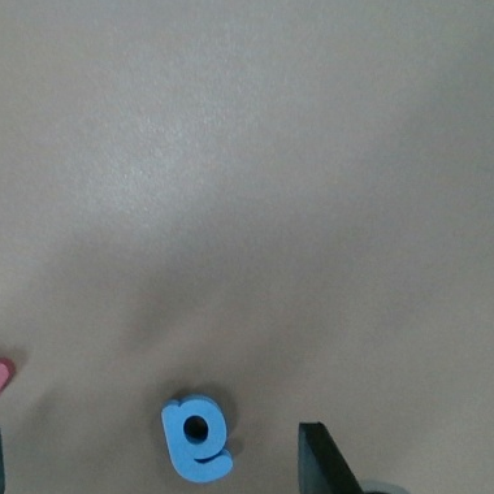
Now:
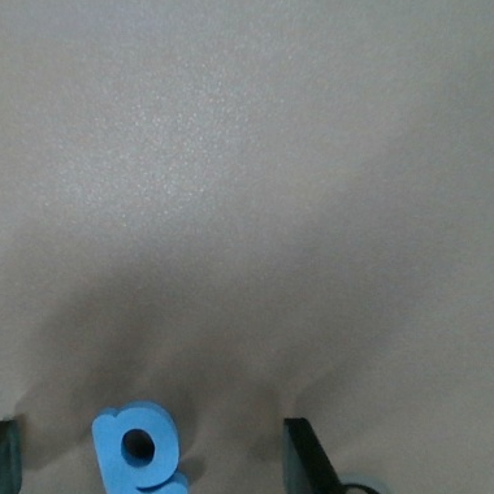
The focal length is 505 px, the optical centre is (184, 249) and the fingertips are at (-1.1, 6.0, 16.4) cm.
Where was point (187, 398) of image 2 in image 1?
[231, 391]
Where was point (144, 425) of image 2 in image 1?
[201, 412]
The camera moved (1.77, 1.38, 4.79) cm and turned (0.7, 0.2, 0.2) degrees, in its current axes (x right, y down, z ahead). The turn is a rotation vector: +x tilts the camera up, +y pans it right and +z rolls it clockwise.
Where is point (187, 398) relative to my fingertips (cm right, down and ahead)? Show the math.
Match in image 1: (231, 391)
Lens distortion: small
Corrected for the turn = (231, 391) rotated by (-0.7, -0.2, -0.2) degrees = (230, 397)
Disparity in x = 230 - 187 = 43 px
Pixels from centre = 230 - 184 = 46 px
Depth = (focal length * move right - pixels from centre * move ahead) / disparity = (505 * 1.77 - 46 * 4.79) / 43 = (893.85 - 220.34) / 43 = 673.51 / 43 = 15.7 cm
Right of the camera = (x - centre x) * depth / focal length = (187 - 184) * 15.7 / 505 = 0.1 cm
Down from the camera = (y - centre y) * depth / focal length = (398 - 249) * 15.7 / 505 = 4.6 cm
Offset = (right, down, depth) - fingertips = (0.1, 4.6, 15.7) - (-1.1, 6.0, 16.4) = (1.2, -1.4, -0.7) cm
Between the fingers? maybe
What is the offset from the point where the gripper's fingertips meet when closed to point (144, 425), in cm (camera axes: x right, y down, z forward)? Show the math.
Match in image 1: (201, 412)
Lens distortion: small
Corrected for the turn = (201, 412) rotated by (-0.7, -0.2, -0.2) degrees = (200, 419)
Disparity in x = 200 - 144 = 56 px
Pixels from centre = 200 - 184 = 16 px
Depth = (focal length * move right - pixels from centre * move ahead) / disparity = (505 * 1.77 - 16 * 4.79) / 56 = (893.85 - 76.64) / 56 = 817.21 / 56 = 14.6 cm
Right of the camera = (x - centre x) * depth / focal length = (144 - 184) * 14.6 / 505 = -1.2 cm
Down from the camera = (y - centre y) * depth / focal length = (425 - 249) * 14.6 / 505 = 5.1 cm
Offset = (right, down, depth) - fingertips = (-1.2, 5.1, 14.6) - (-1.1, 6.0, 16.4) = (-0.1, -0.9, -1.8) cm
Between the fingers? maybe
